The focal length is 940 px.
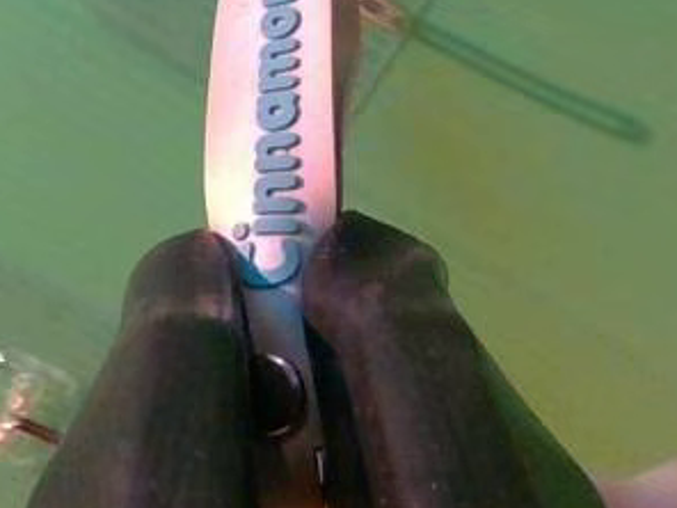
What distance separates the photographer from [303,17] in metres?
0.101

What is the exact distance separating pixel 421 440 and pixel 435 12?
0.375 feet

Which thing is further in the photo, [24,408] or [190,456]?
[24,408]

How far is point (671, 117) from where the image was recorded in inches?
6.97

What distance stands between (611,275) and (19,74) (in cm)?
11.8

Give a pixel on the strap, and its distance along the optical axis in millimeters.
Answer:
[282, 106], 98 millimeters

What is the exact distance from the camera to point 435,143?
175 millimetres

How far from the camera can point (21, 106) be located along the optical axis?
16.4cm

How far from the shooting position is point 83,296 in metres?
0.178

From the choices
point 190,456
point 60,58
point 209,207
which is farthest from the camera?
point 60,58

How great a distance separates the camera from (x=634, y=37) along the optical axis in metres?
0.171

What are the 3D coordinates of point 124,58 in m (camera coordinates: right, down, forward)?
(-0.039, -0.035, 0.163)

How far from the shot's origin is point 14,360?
0.181 meters

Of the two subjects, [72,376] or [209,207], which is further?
[72,376]

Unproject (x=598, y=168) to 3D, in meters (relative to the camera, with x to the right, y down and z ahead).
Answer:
(0.047, -0.016, 0.179)

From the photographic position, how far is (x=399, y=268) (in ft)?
0.275

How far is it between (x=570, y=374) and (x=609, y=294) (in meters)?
0.018

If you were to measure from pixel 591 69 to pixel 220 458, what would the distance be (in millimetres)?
129
